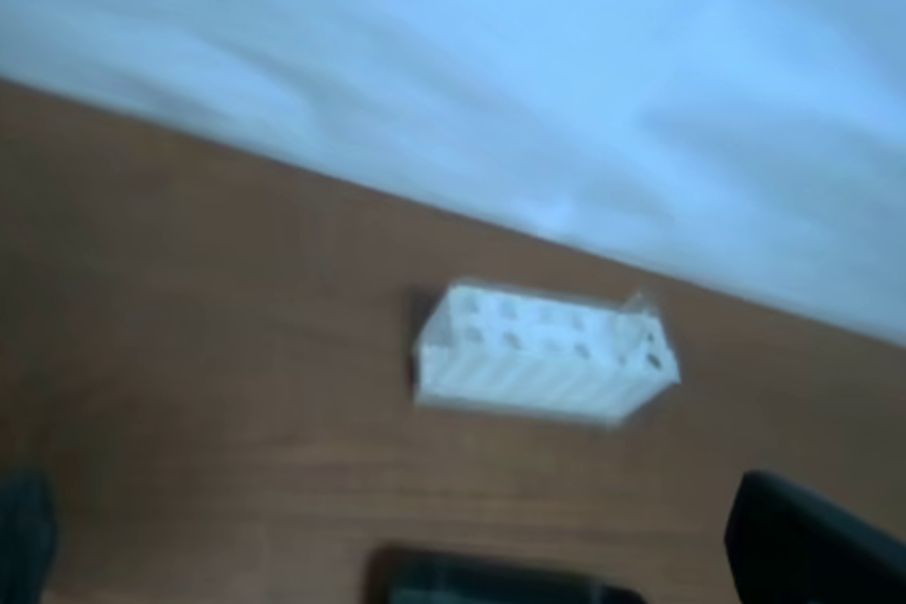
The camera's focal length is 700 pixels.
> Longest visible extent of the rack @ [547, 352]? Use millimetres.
200 mm
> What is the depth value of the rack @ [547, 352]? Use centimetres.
50.3 cm
